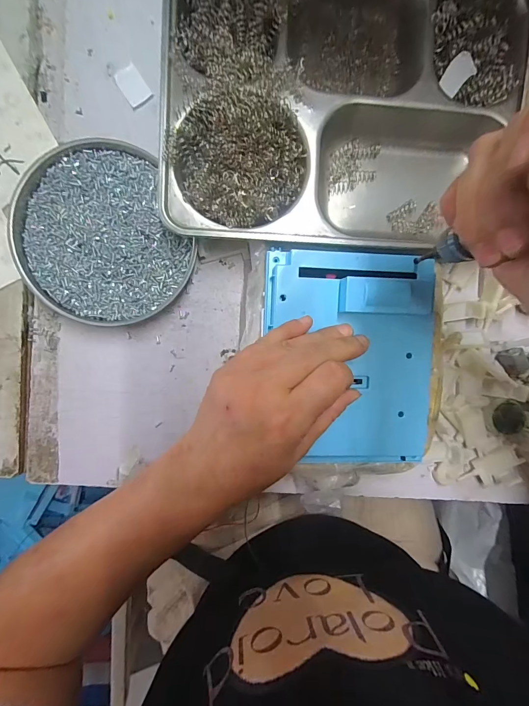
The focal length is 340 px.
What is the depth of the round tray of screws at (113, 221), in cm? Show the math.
Endpoints: (8, 245), (197, 245)
Actual size ≈ 15.2 cm
Size in the image = 197 - 8 = 189 px
Distance = focal length * actual size / size in the image = 340 * 15.2 / 189 = 27.3 cm
